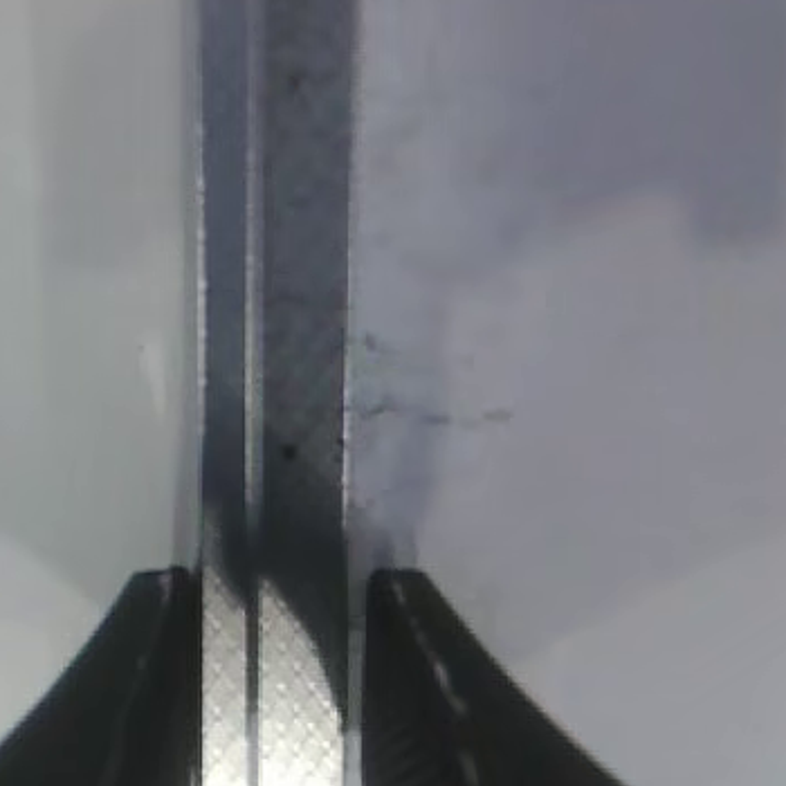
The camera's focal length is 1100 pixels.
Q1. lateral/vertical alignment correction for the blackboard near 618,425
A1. Right by 1.5 inches, up by 0.9 inches.

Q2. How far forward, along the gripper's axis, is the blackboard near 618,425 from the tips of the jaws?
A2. Roughly 0.5 inches.

